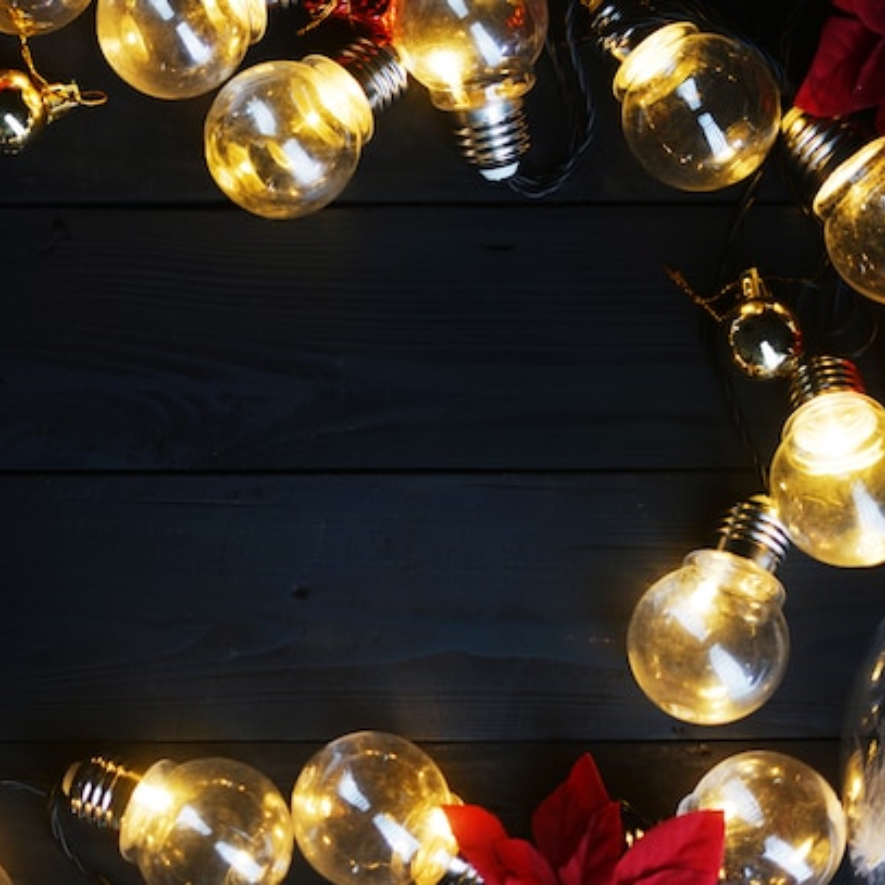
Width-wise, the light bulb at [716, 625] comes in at 4.7 centimeters.
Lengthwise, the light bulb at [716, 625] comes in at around 7.2 centimeters.
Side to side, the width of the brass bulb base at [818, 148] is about 2.3 centimeters.
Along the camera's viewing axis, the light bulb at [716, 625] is 69.6 centimeters out.
